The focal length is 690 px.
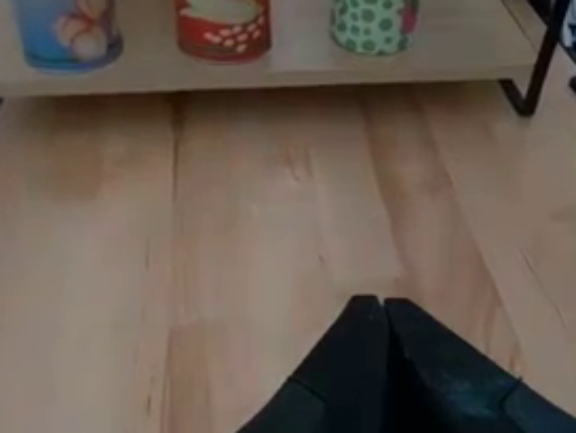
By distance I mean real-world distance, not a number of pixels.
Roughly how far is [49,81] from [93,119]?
0.174 feet

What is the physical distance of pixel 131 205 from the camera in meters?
0.446

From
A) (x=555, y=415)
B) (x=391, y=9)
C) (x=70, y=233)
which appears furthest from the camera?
(x=391, y=9)

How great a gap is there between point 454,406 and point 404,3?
0.441m

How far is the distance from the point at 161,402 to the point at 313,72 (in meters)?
0.248

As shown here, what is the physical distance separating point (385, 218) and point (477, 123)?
135 millimetres

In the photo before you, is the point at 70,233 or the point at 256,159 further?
the point at 256,159

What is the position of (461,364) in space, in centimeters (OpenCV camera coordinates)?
(2.0, 1.7, 7.9)

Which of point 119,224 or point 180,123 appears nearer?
point 119,224

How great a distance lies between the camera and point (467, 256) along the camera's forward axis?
16.41 inches

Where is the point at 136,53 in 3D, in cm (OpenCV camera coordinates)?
(-10.6, -11.5, 48.9)

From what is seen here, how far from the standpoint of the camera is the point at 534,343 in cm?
36.9

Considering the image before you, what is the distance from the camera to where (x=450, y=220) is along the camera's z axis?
439 millimetres

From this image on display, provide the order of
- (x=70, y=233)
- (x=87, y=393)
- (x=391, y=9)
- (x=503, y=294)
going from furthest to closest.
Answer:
1. (x=391, y=9)
2. (x=70, y=233)
3. (x=503, y=294)
4. (x=87, y=393)

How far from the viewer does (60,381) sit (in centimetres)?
35.4

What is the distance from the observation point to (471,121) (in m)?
0.519

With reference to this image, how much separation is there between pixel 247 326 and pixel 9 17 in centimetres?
31.4

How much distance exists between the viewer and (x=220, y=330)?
377 mm

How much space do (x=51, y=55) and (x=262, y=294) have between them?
0.219 meters

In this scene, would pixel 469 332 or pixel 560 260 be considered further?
pixel 560 260

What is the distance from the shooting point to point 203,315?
1.260ft

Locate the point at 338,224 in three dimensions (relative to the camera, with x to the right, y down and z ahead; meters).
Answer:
(0.033, 0.005, 0.436)

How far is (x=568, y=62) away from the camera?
58.5cm
